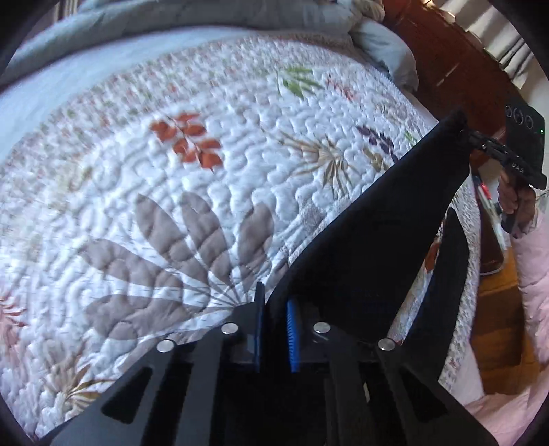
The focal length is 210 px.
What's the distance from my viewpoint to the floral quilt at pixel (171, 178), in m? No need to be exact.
Approximately 0.16 m

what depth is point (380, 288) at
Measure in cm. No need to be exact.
Approximately 16 cm

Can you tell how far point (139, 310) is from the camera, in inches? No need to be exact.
Approximately 4 in

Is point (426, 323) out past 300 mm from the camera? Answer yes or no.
No

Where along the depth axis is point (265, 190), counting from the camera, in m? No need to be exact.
Approximately 0.18 m

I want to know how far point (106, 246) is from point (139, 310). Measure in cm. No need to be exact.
Approximately 6 cm

